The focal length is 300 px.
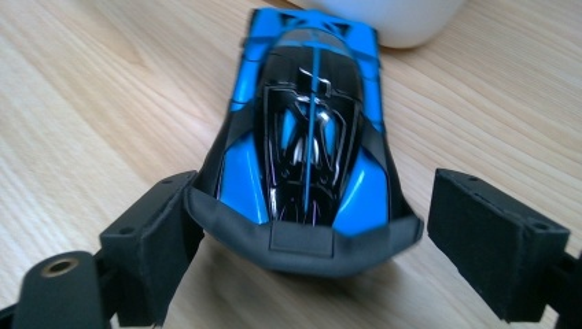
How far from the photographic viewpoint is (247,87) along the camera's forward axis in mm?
98

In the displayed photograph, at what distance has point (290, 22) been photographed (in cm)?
13.3

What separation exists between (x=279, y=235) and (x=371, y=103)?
0.056m

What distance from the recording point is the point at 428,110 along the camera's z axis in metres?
0.160

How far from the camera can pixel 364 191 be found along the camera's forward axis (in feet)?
0.273

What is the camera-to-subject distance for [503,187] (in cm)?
13.8

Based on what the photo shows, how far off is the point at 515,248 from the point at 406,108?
10.9cm

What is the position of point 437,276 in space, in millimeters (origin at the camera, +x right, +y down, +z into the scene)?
(56, 43, 113)

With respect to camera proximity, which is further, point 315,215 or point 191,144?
point 191,144

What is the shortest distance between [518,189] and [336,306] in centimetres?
10.4

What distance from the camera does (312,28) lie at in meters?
0.123

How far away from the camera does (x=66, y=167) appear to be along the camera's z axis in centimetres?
11.9

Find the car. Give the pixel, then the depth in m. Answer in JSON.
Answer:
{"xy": [309, 137], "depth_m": 0.084}

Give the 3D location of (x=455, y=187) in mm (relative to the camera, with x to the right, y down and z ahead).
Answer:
(45, 6, 80)

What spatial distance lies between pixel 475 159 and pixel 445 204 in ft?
0.254

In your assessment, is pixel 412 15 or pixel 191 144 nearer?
pixel 191 144

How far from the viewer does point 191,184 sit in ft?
0.275

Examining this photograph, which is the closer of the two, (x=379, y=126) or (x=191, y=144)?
(x=379, y=126)
